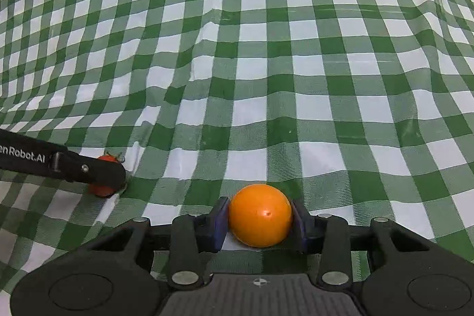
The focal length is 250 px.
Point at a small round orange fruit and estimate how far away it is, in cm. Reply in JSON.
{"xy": [259, 216], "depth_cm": 11.8}
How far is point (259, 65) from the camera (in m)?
0.28
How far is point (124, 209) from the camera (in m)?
0.17
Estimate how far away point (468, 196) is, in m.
0.15
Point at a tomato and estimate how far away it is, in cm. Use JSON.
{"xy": [100, 188], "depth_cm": 16.7}
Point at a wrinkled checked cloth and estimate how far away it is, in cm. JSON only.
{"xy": [297, 52], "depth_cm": 28.6}
